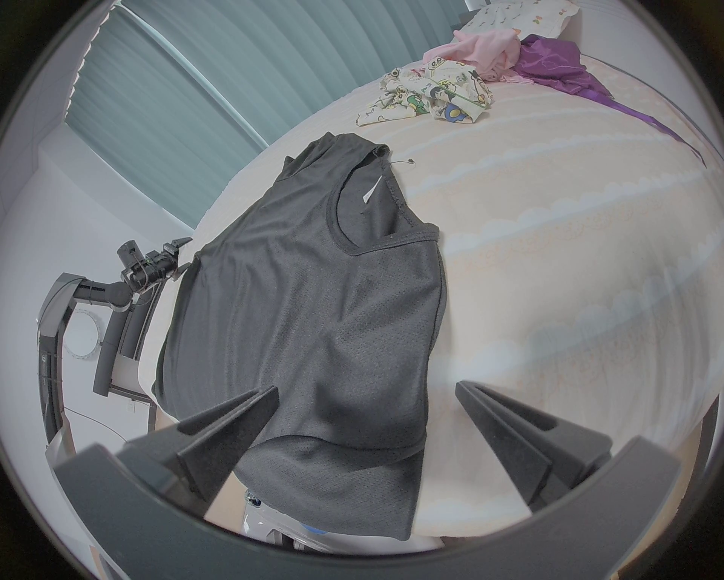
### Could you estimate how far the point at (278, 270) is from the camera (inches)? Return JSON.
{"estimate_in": 8.0}

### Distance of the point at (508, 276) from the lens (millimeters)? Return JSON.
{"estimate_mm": 96}

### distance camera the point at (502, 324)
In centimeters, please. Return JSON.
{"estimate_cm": 8.8}

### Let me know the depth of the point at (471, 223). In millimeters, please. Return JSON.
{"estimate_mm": 123}

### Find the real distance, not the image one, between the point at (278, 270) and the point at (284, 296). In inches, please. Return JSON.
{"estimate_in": 1.6}

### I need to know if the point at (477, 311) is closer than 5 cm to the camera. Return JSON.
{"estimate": false}

